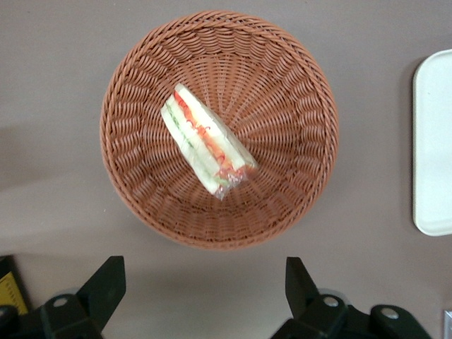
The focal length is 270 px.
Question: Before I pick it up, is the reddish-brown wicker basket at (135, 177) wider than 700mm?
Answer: No.

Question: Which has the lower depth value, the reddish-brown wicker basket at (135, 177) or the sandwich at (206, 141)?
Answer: The sandwich.

